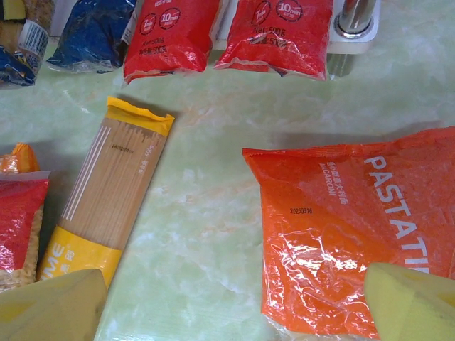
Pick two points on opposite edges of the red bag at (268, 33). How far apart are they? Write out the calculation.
Real size ≈ 8.1 cm
Opposite edges: (230, 29), (328, 40)
Size in pixels = √((328 - 230)² + (40 - 29)²) = 99 px
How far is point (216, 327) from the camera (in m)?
0.26
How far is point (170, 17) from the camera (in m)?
0.23
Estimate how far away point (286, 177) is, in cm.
22.5
